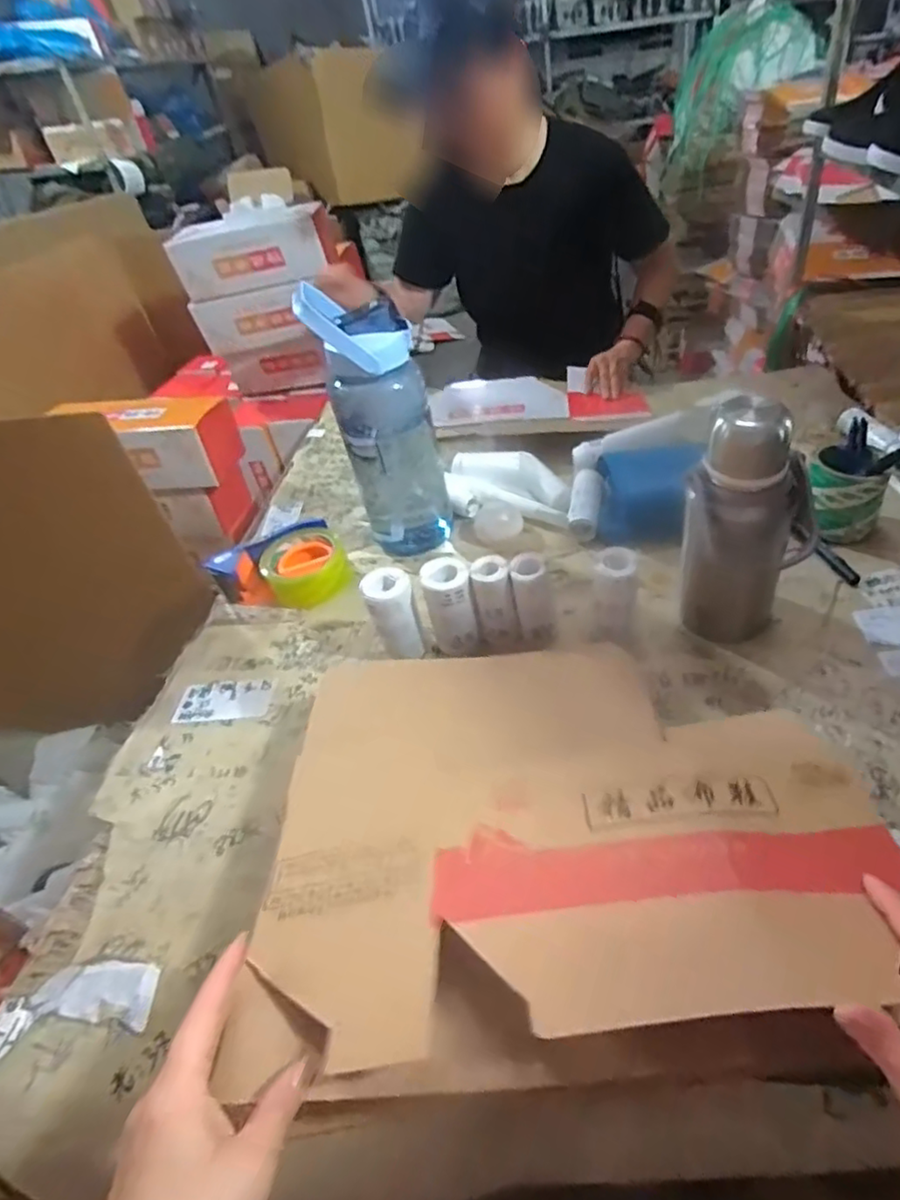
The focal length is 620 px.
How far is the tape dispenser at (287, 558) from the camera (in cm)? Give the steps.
Edge pixels: (223, 595), (344, 550)
Real size ≈ 15.9 cm
Apparent size = √((344 - 223)² + (595 - 550)²) = 129 px
Distance from the camera = focal length · real size / apparent size = 620 · 15.9 / 129 = 76.4 cm
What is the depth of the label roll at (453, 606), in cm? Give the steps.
Edge pixels: (440, 556), (458, 656)
Real size ≈ 10.7 cm
Apparent size = √((458 - 440)² + (656 - 556)²) = 102 px
Distance from the camera = focal length · real size / apparent size = 620 · 10.7 / 102 = 65.0 cm
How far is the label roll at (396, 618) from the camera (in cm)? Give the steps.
Edge pixels: (381, 567), (401, 658)
Real size ≈ 9.9 cm
Apparent size = √((401 - 381)² + (658 - 567)²) = 93 px
Distance from the camera = focal length · real size / apparent size = 620 · 9.9 / 93 = 66.0 cm
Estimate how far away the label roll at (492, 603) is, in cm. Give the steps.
Edge pixels: (485, 556), (503, 651)
Real size ≈ 10.2 cm
Apparent size = √((503 - 485)² + (651 - 556)²) = 97 px
Distance from the camera = focal length · real size / apparent size = 620 · 10.2 / 97 = 65.2 cm
